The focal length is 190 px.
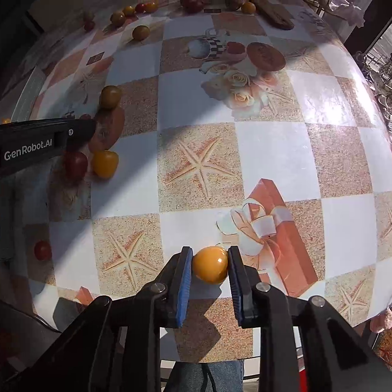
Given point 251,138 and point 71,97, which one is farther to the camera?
point 71,97

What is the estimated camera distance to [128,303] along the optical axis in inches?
2.75

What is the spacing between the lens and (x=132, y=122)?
14.6cm

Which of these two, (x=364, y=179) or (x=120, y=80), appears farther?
(x=120, y=80)

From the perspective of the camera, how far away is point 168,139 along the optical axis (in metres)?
0.14

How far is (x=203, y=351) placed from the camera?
112 mm

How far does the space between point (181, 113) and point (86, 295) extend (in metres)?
0.18

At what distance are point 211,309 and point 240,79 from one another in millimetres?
193

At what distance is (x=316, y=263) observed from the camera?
0.11 metres

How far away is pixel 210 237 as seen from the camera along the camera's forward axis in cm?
12.7

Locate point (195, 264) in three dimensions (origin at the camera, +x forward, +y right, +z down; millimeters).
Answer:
(109, -1, 42)

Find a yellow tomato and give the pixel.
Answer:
(210, 264)

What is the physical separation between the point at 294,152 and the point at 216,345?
0.17 meters

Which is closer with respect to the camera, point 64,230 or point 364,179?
point 364,179

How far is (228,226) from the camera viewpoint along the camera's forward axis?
12.7cm

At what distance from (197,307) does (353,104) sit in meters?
0.24

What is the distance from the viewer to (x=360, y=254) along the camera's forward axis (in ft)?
0.35

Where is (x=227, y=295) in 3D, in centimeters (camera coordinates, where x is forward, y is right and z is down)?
(11.9, 2.2, 7.2)
